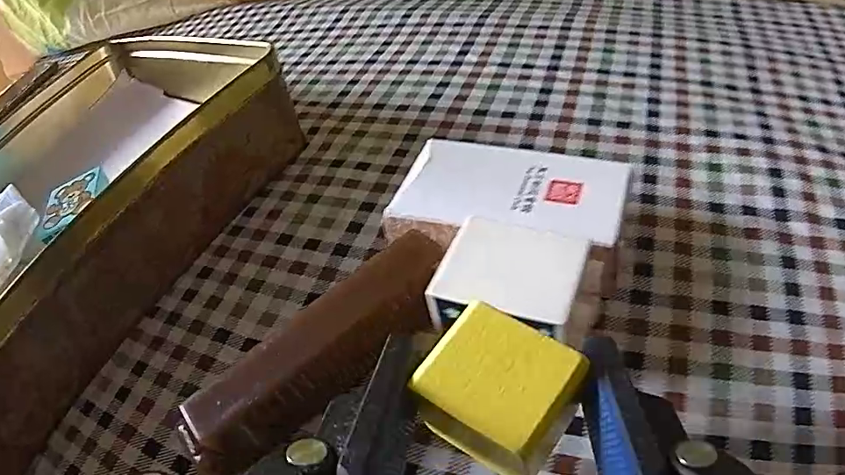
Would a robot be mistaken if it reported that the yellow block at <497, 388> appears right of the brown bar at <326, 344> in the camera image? no
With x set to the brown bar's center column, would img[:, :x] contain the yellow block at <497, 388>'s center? no
